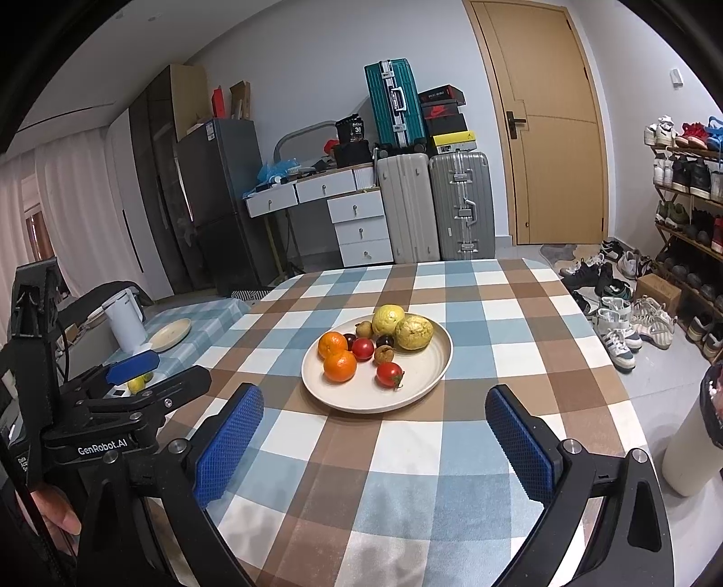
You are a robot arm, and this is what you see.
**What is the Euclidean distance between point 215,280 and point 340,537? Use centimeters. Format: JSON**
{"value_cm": 318.9}

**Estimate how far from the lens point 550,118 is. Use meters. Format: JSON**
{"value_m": 1.805}

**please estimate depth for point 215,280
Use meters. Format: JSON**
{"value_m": 2.784}

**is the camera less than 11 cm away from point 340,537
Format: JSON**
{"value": false}

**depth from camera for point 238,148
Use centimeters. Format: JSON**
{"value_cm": 217.0}

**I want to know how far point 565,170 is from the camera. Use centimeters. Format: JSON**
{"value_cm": 205.0}

